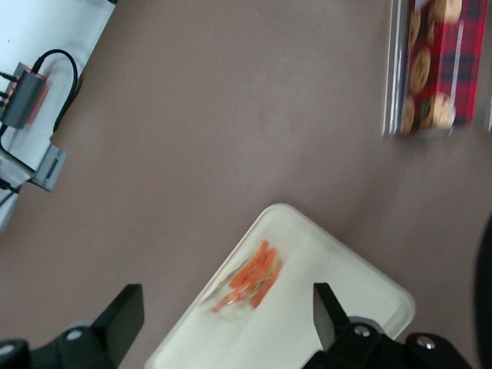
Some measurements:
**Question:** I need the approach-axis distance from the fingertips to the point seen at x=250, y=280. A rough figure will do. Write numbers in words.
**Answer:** Two hundred eighty-six millimetres

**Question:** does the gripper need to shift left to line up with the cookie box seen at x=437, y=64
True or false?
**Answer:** False

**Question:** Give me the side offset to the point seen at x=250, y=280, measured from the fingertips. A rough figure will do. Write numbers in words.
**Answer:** Right: nine millimetres

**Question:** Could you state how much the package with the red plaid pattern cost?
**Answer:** The price of the package cannot be determined from the photo.

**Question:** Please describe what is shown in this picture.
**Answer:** The picture shows a brownish-grey surface viewed from above, with a pale tray holding a clear packet of orange strips, a red plaid package with cookies pictured on it, a white object with black cables in a corner, and black gripper parts along the lower edge.

